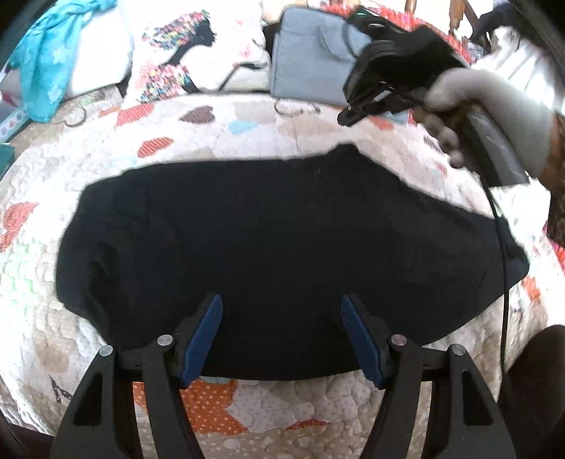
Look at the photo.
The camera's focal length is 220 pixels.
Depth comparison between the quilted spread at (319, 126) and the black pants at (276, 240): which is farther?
the quilted spread
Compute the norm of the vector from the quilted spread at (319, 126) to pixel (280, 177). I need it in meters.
0.211 metres
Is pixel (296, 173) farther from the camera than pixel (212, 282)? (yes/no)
yes
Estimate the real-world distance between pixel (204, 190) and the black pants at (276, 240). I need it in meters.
0.074 metres
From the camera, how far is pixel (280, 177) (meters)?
0.206 metres
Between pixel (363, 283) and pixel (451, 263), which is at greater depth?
pixel (451, 263)
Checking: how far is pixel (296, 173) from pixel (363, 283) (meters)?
0.124 metres
